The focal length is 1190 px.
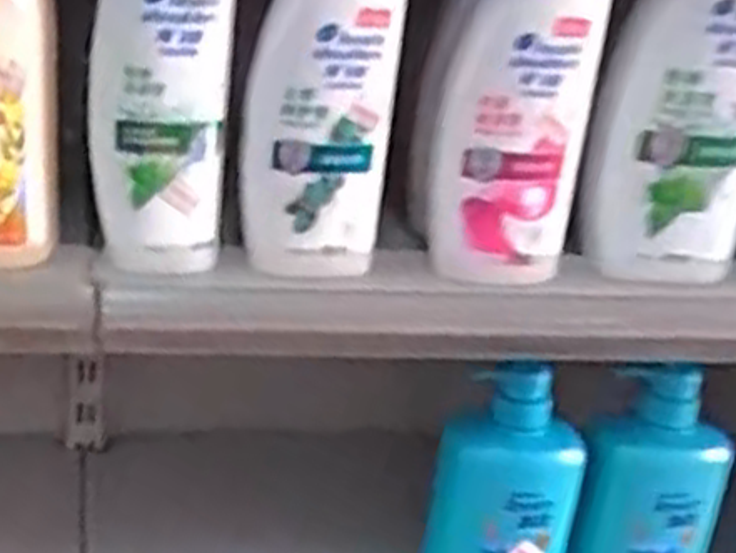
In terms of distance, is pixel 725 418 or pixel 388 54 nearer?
pixel 388 54

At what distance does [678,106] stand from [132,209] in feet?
1.068

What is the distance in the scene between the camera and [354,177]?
675mm

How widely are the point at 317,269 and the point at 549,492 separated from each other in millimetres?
241

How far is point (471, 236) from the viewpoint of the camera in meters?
0.720

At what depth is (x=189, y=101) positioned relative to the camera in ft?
2.075

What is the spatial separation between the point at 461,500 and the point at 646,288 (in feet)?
0.597

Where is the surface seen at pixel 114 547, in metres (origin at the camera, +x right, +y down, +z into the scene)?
(-0.211, 0.226, 0.966)

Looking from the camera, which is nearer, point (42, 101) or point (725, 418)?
point (42, 101)

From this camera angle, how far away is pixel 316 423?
112.7 centimetres

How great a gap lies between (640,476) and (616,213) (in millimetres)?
196

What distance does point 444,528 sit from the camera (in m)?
0.818

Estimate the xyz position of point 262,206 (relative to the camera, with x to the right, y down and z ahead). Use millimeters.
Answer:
(-60, -40, 679)

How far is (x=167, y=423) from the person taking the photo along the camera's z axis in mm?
1161

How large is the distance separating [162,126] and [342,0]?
113mm

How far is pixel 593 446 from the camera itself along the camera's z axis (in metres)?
0.826

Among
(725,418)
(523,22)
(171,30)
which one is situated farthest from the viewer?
(725,418)

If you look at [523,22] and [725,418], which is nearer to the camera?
[523,22]

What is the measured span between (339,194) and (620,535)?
1.103 feet

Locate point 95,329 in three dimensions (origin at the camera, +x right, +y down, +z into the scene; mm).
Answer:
(-151, 29, 647)

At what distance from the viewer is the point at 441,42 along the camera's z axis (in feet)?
2.165

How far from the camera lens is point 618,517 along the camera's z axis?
83.8cm

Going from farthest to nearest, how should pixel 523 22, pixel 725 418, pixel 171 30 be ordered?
pixel 725 418 > pixel 523 22 > pixel 171 30
